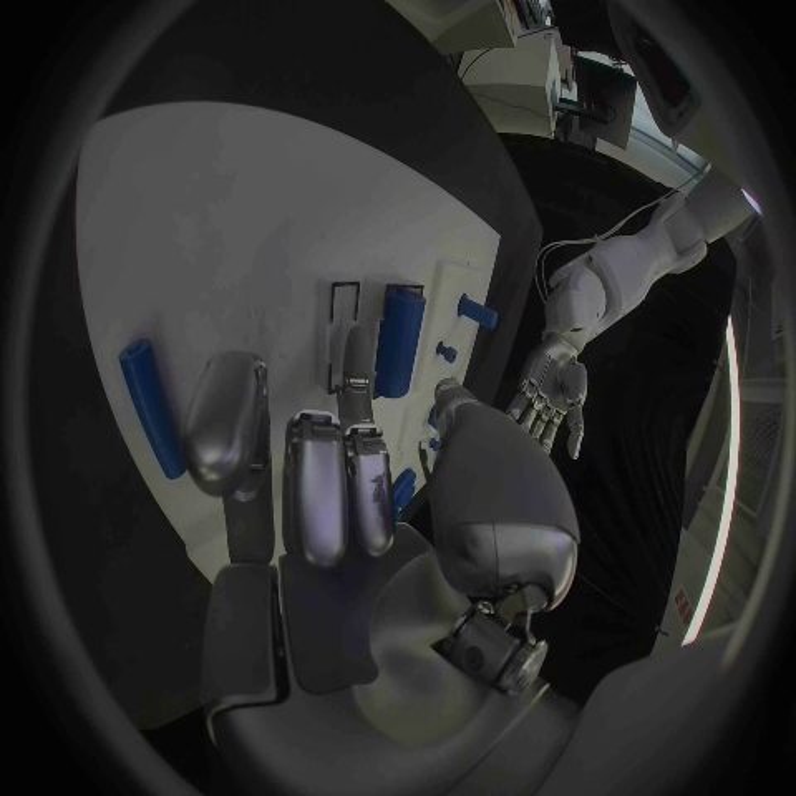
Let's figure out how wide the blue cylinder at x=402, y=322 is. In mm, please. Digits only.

27

